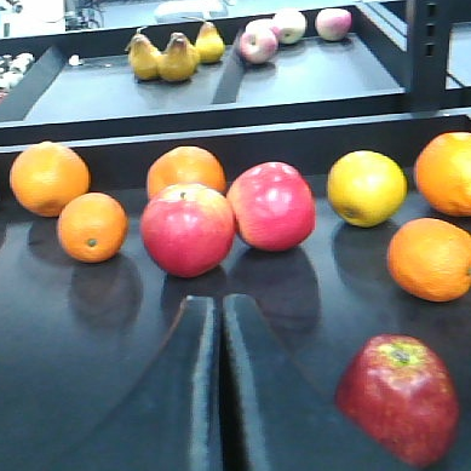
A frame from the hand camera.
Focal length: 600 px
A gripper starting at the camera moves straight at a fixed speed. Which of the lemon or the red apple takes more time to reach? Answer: The lemon.
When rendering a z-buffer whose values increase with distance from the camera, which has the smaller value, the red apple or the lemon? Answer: The red apple.
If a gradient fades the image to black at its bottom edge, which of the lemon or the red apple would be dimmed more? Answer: The red apple.
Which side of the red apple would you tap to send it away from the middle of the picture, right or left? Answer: Left.
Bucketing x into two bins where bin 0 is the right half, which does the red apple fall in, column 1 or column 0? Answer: Column 0.
